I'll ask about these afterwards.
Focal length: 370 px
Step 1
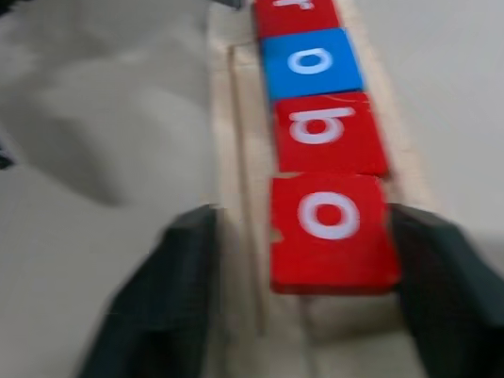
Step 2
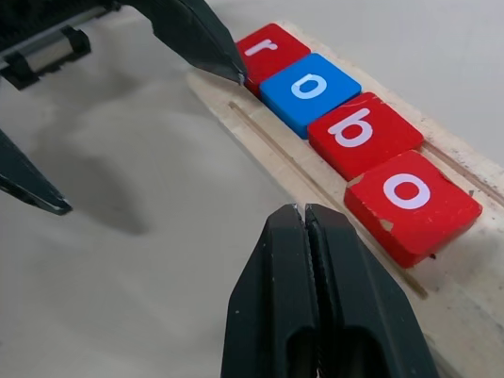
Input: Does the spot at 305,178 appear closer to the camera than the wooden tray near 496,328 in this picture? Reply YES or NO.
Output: NO
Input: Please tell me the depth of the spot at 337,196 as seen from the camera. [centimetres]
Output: 12.6 cm
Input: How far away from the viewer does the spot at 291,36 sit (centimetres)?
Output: 16.8 cm
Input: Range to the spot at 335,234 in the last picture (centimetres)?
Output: 7.9 cm
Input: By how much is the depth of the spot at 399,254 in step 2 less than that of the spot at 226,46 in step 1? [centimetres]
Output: 4.0 cm
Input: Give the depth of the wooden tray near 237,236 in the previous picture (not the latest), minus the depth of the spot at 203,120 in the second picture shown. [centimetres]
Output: -6.1 cm
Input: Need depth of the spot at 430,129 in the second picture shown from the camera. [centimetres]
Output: 13.2 cm
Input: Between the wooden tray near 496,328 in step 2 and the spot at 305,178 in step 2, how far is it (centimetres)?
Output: 7.1 cm
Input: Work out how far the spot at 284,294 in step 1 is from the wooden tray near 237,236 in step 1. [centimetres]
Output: 2.2 cm
